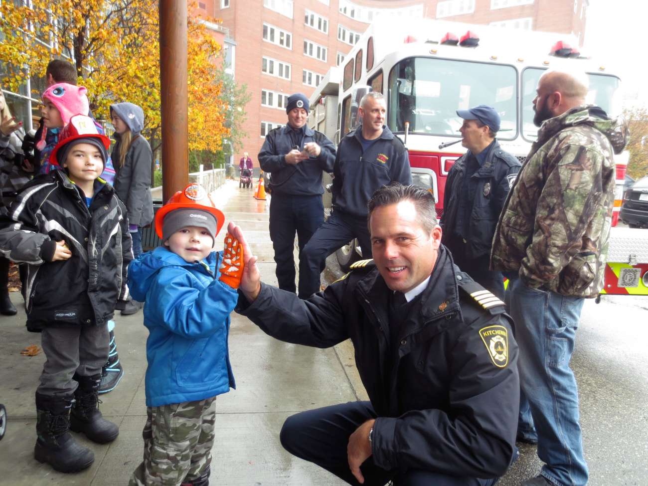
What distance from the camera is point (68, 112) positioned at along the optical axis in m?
2.80

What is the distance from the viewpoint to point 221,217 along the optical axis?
2094mm

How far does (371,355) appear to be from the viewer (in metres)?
1.82

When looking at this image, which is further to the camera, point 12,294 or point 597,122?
point 12,294

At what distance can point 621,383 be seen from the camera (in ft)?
12.3

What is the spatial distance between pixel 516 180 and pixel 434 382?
147 cm

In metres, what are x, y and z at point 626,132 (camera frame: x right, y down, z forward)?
(1.56, -0.57, 2.37)

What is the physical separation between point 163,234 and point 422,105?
3.70 metres

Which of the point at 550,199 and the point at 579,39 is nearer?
the point at 550,199

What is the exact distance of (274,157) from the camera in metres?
4.38

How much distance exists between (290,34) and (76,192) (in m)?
45.3

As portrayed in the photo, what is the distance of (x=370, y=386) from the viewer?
6.06ft

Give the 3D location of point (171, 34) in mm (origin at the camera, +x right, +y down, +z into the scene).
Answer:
(-981, -1340, 2947)

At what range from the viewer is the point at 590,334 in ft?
15.9

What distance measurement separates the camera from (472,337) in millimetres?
1543

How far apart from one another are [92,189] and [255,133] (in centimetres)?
4050

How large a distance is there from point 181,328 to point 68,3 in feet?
25.2

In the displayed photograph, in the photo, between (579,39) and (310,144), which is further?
(579,39)

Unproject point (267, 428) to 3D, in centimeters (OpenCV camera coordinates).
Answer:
(-34, 112, 278)

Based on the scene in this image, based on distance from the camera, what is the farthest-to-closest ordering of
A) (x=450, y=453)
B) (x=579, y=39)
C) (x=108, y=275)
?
1. (x=579, y=39)
2. (x=108, y=275)
3. (x=450, y=453)

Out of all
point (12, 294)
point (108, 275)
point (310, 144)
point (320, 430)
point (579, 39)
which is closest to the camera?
point (320, 430)

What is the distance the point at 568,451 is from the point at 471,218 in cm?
161

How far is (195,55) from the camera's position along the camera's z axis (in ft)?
32.6
